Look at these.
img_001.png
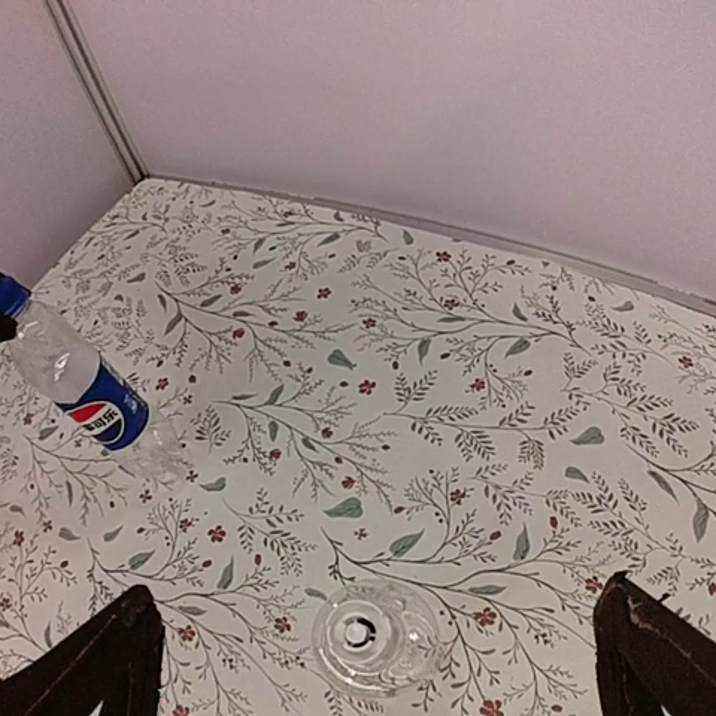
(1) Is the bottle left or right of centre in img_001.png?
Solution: Left
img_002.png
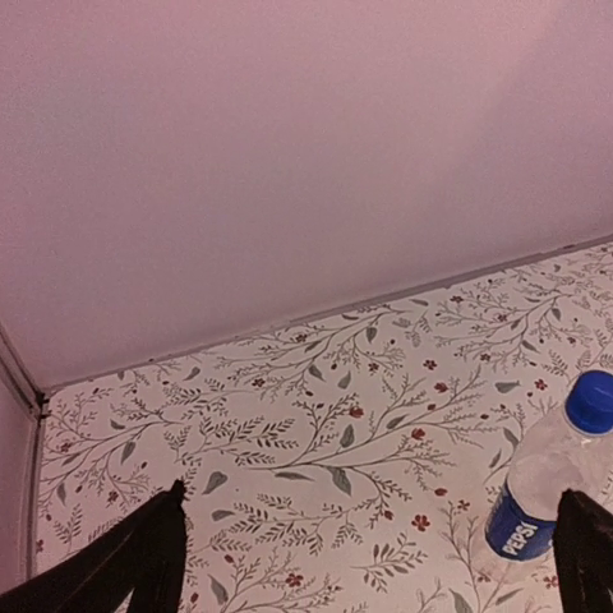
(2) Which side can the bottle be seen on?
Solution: Right
